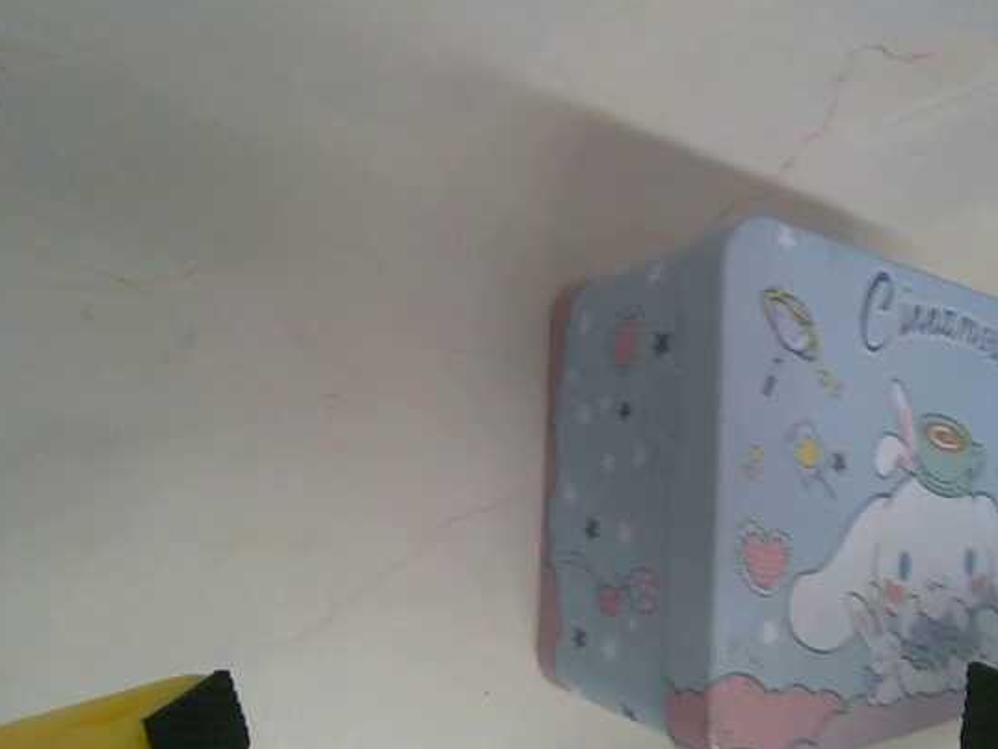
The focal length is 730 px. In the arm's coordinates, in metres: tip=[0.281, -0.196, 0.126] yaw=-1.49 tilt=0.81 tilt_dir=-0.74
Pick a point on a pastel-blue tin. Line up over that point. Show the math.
Pastel-blue tin: at (809, 530)
Going straight down, the gripper lands at: (327, 605)
Gap right in the picture ≈ 0.090 m
Gap up in the picture ≈ 0.017 m
Picture right, in the arm's axes = (cos(yaw), sin(yaw)) = (cos(-1.49), sin(-1.49)) = (0.081, -0.997)
Picture up, in the arm's axes = (-sin(yaw), cos(yaw)) = (0.997, 0.081)
Move = gap right × picture right + gap up × picture up = 0.090 × (0.081, -0.997) + 0.017 × (0.997, 0.081) = (0.024, -0.088) m
Goal = tip + move = (0.281, -0.196) + (0.024, -0.088) = (0.305, -0.284) m
Length of the move = √(0.024² + (-0.088)²) = 0.091 m
Lined up before moving (within 0.02 m)? 0.091 ≥ 0.02, so no
